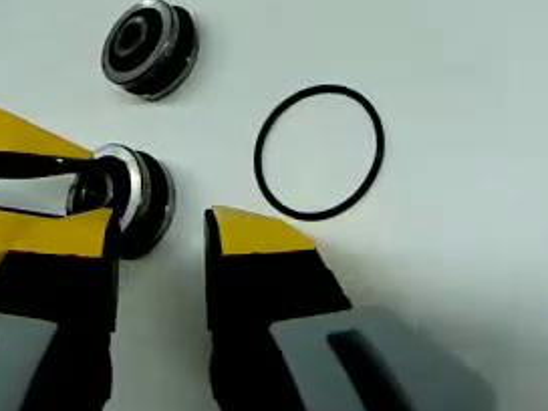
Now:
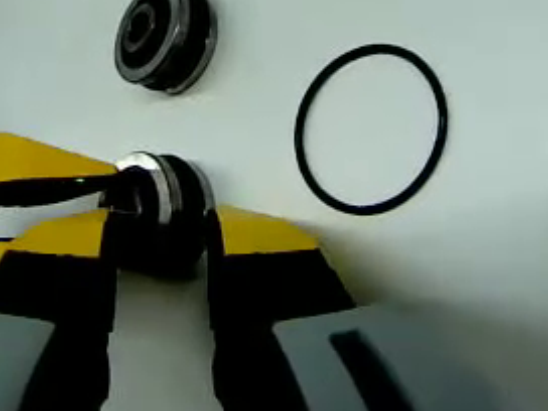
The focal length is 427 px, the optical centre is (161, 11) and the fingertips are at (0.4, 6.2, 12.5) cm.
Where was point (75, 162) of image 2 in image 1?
[57, 143]
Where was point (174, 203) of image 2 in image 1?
[144, 194]
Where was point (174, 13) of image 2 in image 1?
[165, 30]
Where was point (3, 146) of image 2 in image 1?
out of view
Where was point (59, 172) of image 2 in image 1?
[41, 150]
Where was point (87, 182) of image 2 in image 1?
[65, 163]
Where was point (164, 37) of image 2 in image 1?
[152, 49]
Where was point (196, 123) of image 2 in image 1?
[169, 128]
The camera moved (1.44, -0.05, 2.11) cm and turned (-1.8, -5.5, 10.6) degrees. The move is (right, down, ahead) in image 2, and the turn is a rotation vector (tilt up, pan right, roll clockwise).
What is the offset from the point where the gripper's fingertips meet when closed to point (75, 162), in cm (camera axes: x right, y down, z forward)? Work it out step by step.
In image 1: (57, 143)
Lens distortion: small
Corrected for the turn = (57, 143) rotated by (1.8, 5.5, -10.6) degrees = (124, 139)
Shift in x = 124 − 75 = 49 px
Pixels from centre = 124 − 161 = -37 px
Depth = (focal length × move right − pixels from centre × move ahead) / shift = (427 × 1.44 − (-37) × 2.11) / 49 = (614.88 − (-78.07)) / 49 = 692.95 / 49 = 14.1 cm
Right of the camera ≈ -3.0 cm
Down from the camera ≈ 5.3 cm
From the fingertips = (right, down, depth) − fingertips = (-3.0, 5.3, 14.1) − (0.4, 6.2, 12.5) = (-3.4, -0.9, 1.6) cm
Between the fingers? no
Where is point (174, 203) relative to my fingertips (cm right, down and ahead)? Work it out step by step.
In image 1: (144, 194)
Lens distortion: large, but it has little effect on this depth
Corrected for the turn = (144, 194) rotated by (1.8, 5.5, -10.6) degrees = (217, 175)
Shift in x = 217 − 174 = 43 px
Pixels from centre = 217 − 161 = 56 px
Depth = (focal length × move right − pixels from centre × move ahead) / shift = (427 × 1.44 − 56 × 2.11) / 43 = (614.88 − 118.16) / 43 = 496.72 / 43 = 11.6 cm
Right of the camera ≈ 0.4 cm
Down from the camera ≈ 5.6 cm
From the fingertips = (right, down, depth) − fingertips = (0.4, 5.6, 11.6) − (0.4, 6.2, 12.5) = (0.0, -0.6, -0.9) cm
Between the fingers? yes
